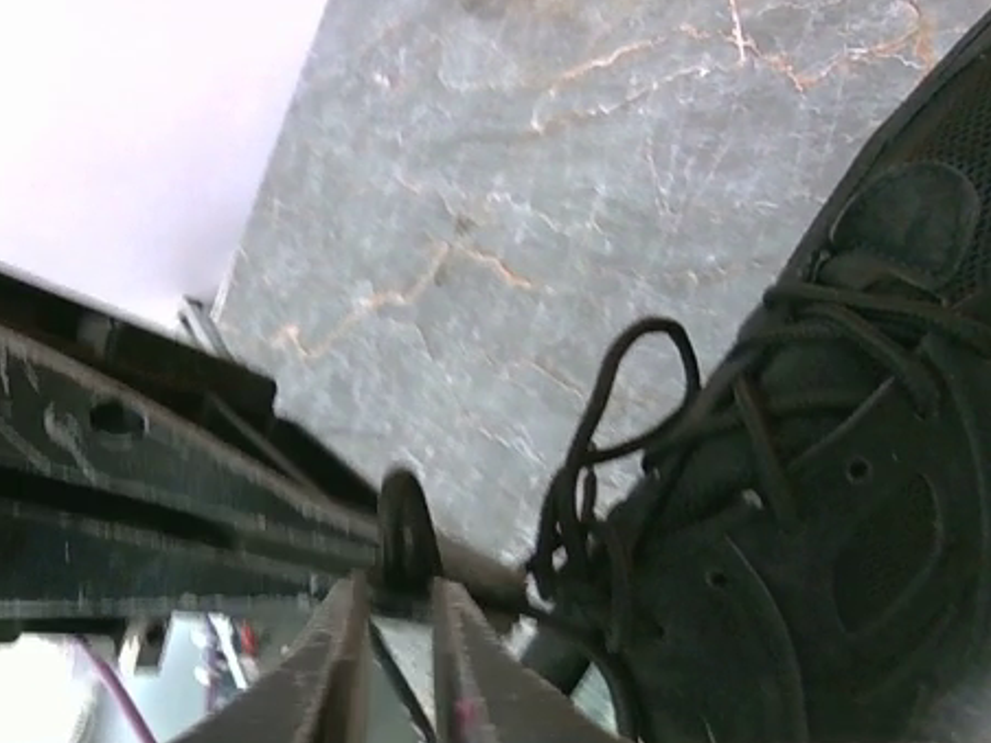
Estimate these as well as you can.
### Which direction, left or right, do you sweep the shoe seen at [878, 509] to get it farther from the gripper, as the camera sees it?
(1) left
(2) right
(2)

### Measuring distance in pixels from the image's bottom edge, which of the shoe or the tongue is closer?
(1) the shoe
(2) the tongue
(1)

### Which direction of camera yaw, right or left, would bring the tongue closer to the middle of the image?
(1) left
(2) right
(2)

### If the robot turns its camera a little to the left, does the shoe move toward the middle of the view?
(1) no
(2) yes
(1)

